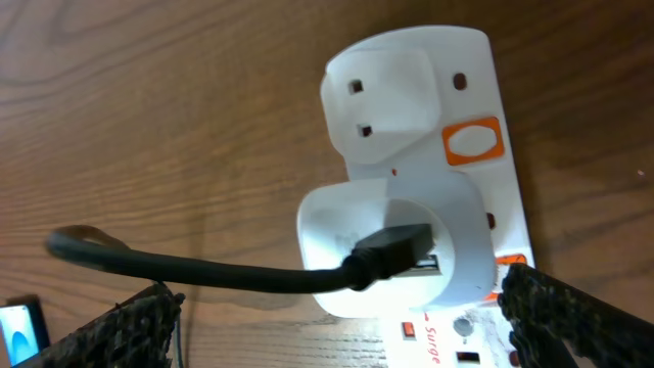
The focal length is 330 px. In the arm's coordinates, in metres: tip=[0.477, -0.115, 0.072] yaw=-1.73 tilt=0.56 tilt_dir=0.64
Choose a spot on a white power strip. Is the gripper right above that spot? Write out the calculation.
White power strip: pixel (410, 91)
Spot straight below the gripper: (390, 243)
Gap right in the picture ≈ 0.015 m
Gap up in the picture ≈ 0.069 m
Picture right, in the arm's axes = (cos(yaw), sin(yaw)) = (cos(-1.73), sin(-1.73)) = (-0.159, -0.987)
Picture up, in the arm's axes = (-sin(yaw), cos(yaw)) = (0.987, -0.159)
Move = gap right × picture right + gap up × picture up = 0.015 × (-0.159, -0.987) + 0.069 × (0.987, -0.159) = (0.066, -0.026) m
Goal = tip + move = (0.477, -0.115) + (0.066, -0.026) = (0.543, -0.141) m
Length of the move = √(0.066² + (-0.026)²) = 0.071 m
Lined up (within 0.02 m)? 0.071 ≥ 0.02, so no
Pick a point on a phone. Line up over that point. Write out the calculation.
Phone: pixel (26, 337)
Spot straight below the gripper: (390, 243)
Gap right in the picture ≈ -0.363 m
Gap up in the picture ≈ -0.132 m
Picture right, in the arm's axes = (cos(yaw), sin(yaw)) = (cos(-1.73), sin(-1.73)) = (-0.159, -0.987)
Picture up, in the arm's axes = (-sin(yaw), cos(yaw)) = (0.987, -0.159)
Move = gap right × picture right + gap up × picture up = -0.363 × (-0.159, -0.987) + (-0.132) × (0.987, -0.159) = (-0.073, 0.379) m
Goal = tip + move = (0.477, -0.115) + (-0.073, 0.379) = (0.404, 0.264) m
Length of the move = √((-0.073)² + 0.379²) = 0.386 m
Lined up before moving (within 0.02 m)? 0.386 ≥ 0.02, so no
